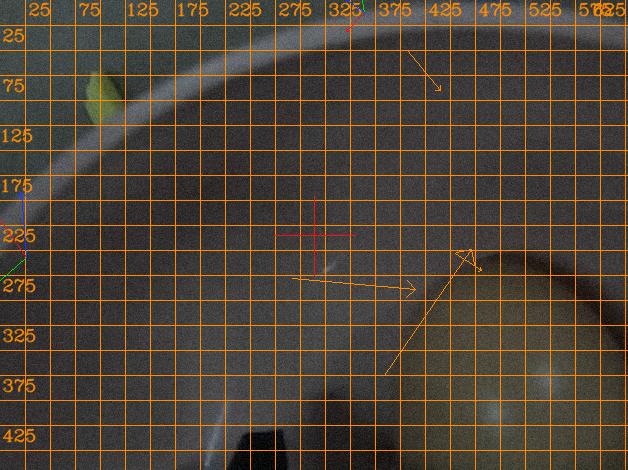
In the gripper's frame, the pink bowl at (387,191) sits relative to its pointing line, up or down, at 2 inches up.
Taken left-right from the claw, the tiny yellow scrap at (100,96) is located 3 inches to the left.
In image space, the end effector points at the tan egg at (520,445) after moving up.
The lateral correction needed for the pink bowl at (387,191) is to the left.
